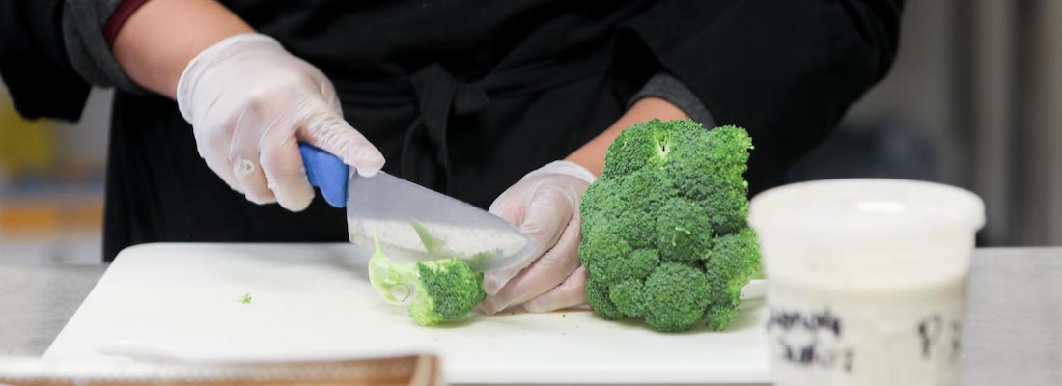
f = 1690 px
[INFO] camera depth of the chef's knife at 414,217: 125 centimetres.
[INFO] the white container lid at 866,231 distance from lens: 85 centimetres.
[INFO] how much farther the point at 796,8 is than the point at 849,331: 60 centimetres.
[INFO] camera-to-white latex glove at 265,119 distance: 131 centimetres.
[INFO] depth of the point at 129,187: 160 centimetres.
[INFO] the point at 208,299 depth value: 129 centimetres.
